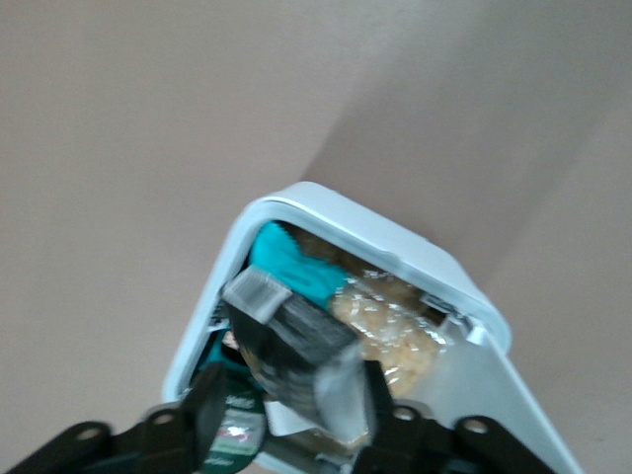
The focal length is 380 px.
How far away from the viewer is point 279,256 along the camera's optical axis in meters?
0.192

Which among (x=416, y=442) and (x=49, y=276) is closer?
(x=416, y=442)

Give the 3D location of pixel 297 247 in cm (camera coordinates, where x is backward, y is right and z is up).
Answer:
(-19.6, -1.0, -0.4)

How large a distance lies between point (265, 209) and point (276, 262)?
27 mm

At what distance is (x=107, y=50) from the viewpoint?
0.284 metres

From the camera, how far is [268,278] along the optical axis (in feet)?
0.586

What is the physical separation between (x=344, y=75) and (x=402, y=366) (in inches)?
7.74

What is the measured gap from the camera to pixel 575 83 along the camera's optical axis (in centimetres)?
25.2

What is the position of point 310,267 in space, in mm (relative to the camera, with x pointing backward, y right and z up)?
(-194, -4, -14)

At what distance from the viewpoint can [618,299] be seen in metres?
0.285

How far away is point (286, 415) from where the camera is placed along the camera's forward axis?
20.2 centimetres

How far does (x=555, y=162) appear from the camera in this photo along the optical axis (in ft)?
0.873

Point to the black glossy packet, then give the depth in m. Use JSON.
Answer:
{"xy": [296, 337], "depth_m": 0.155}

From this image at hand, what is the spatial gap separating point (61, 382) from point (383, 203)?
35.5cm

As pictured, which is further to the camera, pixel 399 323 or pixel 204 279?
pixel 204 279

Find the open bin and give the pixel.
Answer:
[327,202]

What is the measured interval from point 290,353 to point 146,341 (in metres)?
0.248

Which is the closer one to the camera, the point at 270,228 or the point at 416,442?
the point at 416,442

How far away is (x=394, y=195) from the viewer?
286 mm
